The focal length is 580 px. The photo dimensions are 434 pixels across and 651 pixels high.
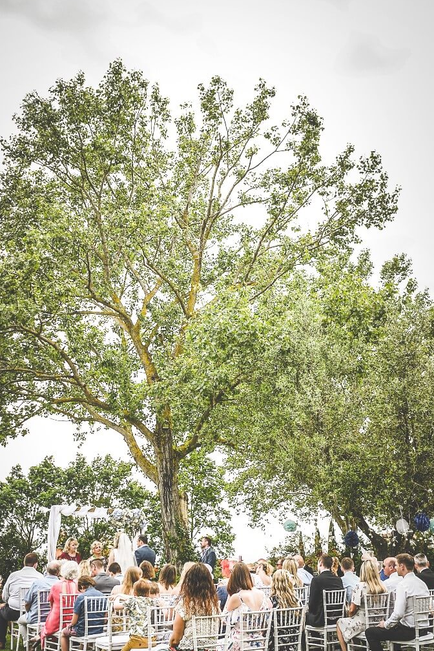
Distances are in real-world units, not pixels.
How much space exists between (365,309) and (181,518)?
808 cm

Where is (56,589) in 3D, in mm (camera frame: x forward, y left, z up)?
(8691, 2444, -4016)

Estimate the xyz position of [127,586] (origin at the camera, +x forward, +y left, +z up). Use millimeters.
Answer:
(7704, 1204, -3506)

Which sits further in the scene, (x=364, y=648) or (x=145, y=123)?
(x=145, y=123)

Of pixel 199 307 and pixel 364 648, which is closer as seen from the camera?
pixel 364 648

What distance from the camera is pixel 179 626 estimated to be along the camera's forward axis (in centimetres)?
590

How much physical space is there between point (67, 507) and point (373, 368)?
29.5ft

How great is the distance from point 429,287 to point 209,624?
15.2m

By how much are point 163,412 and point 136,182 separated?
6.77 metres

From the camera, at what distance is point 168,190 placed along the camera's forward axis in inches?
676

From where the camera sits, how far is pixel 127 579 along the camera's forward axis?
25.3 ft

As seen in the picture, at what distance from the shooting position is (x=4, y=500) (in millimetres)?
25446

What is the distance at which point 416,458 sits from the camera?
14.7 m

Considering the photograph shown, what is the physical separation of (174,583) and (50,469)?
19.0 metres

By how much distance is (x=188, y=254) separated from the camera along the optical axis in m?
18.4

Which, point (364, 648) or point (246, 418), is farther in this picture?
point (246, 418)

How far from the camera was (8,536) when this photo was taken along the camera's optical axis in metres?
25.1

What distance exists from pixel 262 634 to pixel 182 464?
606 inches

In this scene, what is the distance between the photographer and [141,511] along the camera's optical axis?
24642mm

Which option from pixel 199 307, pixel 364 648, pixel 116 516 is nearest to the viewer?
pixel 364 648

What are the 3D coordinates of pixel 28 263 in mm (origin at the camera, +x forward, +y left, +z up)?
(13996, 4622, 1511)

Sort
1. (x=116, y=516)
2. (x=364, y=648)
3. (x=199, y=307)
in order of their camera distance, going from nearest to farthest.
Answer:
(x=364, y=648) < (x=116, y=516) < (x=199, y=307)

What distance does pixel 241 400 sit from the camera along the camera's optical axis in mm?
15328
